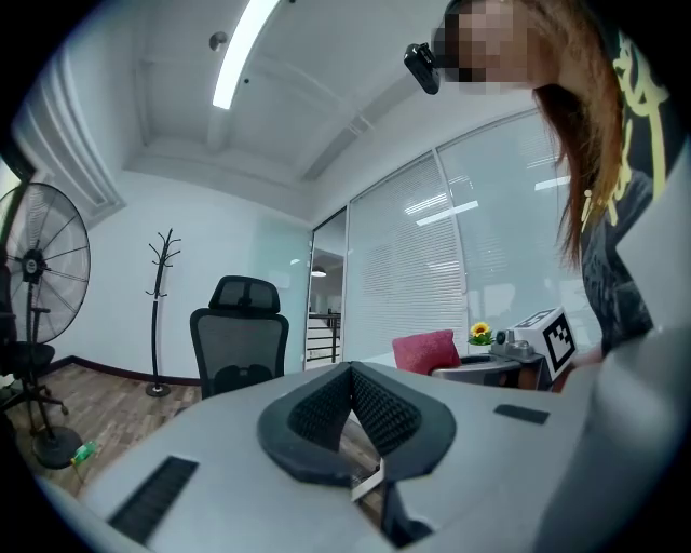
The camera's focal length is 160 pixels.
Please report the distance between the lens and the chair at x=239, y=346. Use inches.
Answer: I'd say 28.7 in.
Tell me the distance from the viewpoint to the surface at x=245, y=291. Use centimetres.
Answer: About 75.9 cm.
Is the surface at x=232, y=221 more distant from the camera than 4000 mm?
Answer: No
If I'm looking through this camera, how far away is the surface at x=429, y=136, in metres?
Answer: The depth is 1.118 m.
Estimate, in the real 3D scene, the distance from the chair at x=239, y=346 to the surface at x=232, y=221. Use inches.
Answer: Straight line: 71.5 in.
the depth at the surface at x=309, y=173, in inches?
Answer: It's 103.3 in away.
